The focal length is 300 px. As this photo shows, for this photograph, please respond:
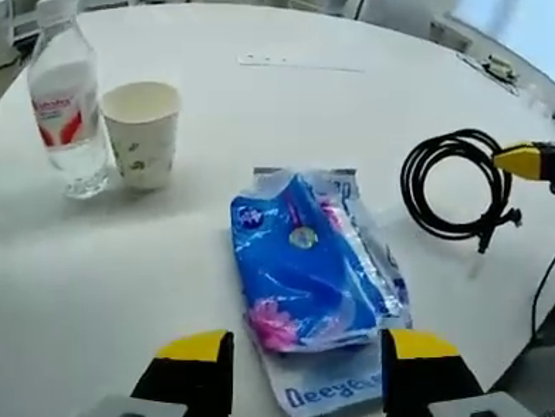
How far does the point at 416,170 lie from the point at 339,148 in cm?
11.9

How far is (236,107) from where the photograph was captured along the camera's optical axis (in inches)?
14.89

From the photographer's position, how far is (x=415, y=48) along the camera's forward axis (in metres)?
0.943

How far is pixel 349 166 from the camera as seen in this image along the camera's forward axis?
33.3cm

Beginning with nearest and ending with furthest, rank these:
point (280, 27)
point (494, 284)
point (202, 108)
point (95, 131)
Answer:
1. point (95, 131)
2. point (494, 284)
3. point (202, 108)
4. point (280, 27)

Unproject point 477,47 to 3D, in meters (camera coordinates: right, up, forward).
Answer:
(1.727, 1.433, 1.925)

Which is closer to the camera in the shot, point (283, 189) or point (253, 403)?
point (253, 403)

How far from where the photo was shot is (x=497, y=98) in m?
0.806

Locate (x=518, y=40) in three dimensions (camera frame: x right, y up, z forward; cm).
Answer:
(193.7, 139.5, 156.2)

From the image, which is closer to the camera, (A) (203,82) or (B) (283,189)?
(B) (283,189)

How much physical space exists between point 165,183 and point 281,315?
16.5 centimetres

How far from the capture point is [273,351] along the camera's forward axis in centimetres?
16.8

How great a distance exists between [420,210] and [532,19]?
2662mm

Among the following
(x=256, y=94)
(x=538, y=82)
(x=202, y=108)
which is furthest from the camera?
(x=538, y=82)

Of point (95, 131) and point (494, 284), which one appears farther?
point (494, 284)

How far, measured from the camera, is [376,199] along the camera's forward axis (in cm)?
30.3

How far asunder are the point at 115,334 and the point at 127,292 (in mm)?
32

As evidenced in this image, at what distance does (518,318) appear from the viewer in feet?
0.721

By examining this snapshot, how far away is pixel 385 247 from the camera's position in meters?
0.250

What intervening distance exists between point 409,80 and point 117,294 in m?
0.713

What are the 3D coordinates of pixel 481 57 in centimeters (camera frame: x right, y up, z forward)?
(174.9, 133.1, 192.2)

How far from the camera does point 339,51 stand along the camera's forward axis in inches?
25.64

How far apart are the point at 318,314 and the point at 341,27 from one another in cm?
100.3
